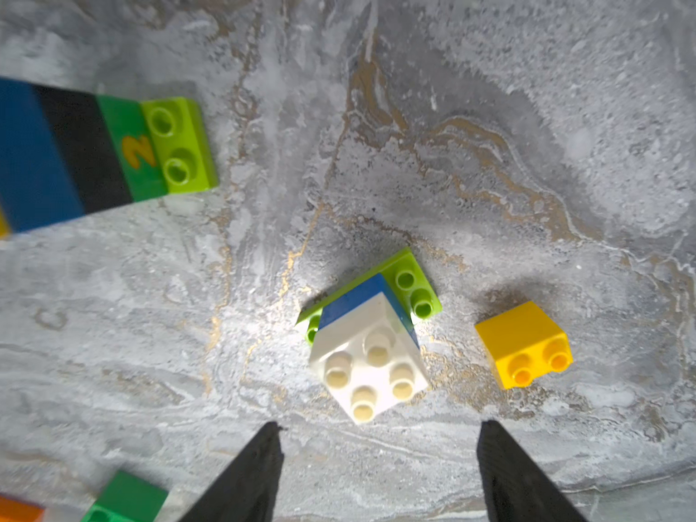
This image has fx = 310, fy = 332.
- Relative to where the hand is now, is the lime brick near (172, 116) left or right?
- left
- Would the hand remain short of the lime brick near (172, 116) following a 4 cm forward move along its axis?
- yes
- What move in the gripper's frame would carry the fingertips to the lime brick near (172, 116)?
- left by 7.7 cm, up by 8.4 cm, forward by 5.6 cm
